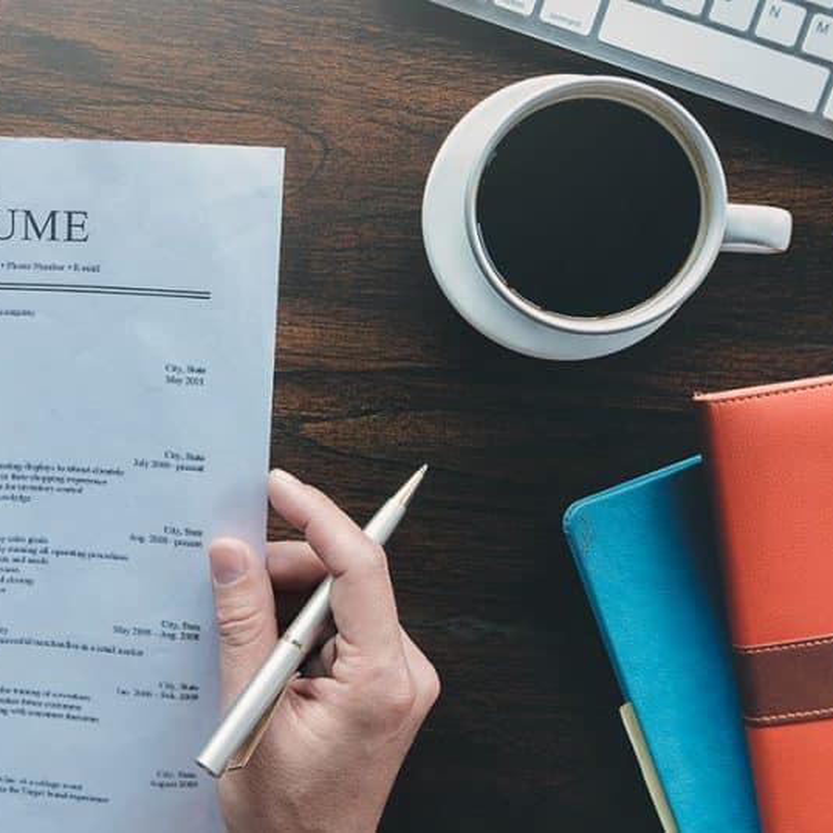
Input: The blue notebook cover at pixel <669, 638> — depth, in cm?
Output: Looks like 57.4 centimetres.
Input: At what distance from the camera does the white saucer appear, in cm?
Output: It's about 53.7 centimetres away.
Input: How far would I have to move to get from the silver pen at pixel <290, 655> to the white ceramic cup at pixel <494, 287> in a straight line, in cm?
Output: Looks like 15.5 centimetres.
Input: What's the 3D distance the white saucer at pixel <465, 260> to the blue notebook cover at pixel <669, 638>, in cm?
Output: Estimated: 17.6 centimetres.
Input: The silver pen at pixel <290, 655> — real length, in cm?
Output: Somewhere around 13.8 centimetres.
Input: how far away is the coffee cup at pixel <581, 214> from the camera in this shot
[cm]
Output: Around 52.5 centimetres.
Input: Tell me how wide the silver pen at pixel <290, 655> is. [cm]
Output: The silver pen at pixel <290, 655>: about 1.1 centimetres.
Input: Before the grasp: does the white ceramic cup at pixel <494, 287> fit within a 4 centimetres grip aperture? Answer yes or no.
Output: no
